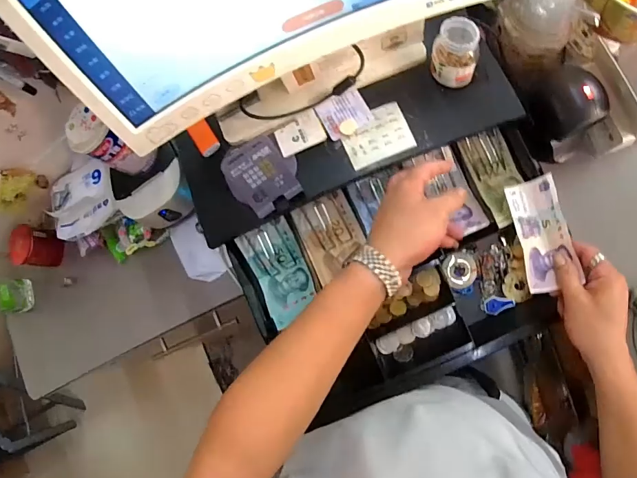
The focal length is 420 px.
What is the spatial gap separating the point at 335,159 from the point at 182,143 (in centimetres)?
19.7

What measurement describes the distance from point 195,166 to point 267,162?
0.379 ft

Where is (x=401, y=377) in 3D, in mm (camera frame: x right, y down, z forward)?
(102, 173, 501)

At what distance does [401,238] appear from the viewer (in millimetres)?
380

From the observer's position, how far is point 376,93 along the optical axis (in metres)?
0.479

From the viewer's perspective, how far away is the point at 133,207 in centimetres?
55.2

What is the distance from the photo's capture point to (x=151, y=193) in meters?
0.544

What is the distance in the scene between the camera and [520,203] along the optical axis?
443mm

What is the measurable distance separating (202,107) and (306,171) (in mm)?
154

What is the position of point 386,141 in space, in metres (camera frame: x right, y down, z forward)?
(0.073, -0.109, 0.461)

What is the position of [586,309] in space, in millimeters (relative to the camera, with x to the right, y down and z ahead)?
(253, 63, 339)

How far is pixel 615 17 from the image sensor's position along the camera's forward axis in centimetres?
38.4

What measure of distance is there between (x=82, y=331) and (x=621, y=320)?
2.679 ft

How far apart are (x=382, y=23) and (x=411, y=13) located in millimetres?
29

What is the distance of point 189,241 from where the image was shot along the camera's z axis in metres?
0.611

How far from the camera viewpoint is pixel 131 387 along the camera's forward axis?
129.7cm

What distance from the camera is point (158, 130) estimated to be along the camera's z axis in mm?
372
